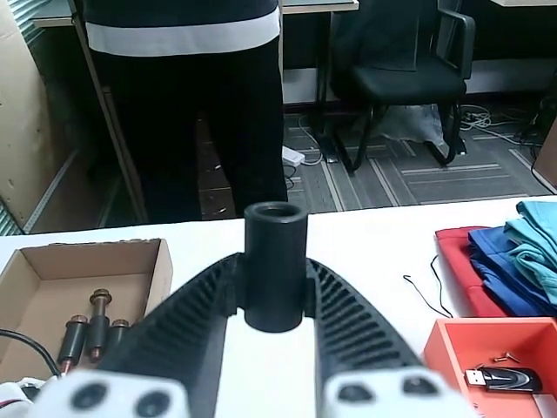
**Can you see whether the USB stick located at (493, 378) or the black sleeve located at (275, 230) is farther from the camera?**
USB stick

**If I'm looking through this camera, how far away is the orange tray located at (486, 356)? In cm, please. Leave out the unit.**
35.3

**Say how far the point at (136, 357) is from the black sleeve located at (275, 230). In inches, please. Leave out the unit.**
2.3

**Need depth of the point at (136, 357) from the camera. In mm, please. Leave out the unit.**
87

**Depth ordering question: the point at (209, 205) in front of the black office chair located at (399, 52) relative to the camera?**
Yes.

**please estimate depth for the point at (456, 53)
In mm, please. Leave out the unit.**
1592

